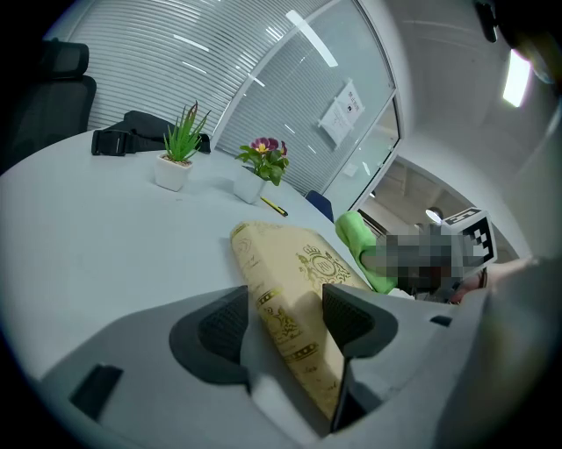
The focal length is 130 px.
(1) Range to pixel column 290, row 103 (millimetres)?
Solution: Estimated at 639 mm.
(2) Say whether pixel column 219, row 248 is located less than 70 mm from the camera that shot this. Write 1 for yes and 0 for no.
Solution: 0
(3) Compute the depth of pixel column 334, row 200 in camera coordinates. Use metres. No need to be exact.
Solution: It's roughly 1.70 m from the lens.
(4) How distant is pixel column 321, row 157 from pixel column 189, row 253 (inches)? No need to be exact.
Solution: Around 46 in.
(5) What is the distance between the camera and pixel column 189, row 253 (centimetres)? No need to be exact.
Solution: Roughly 12 cm.
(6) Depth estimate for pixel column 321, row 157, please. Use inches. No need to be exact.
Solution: 40 in, roughly.
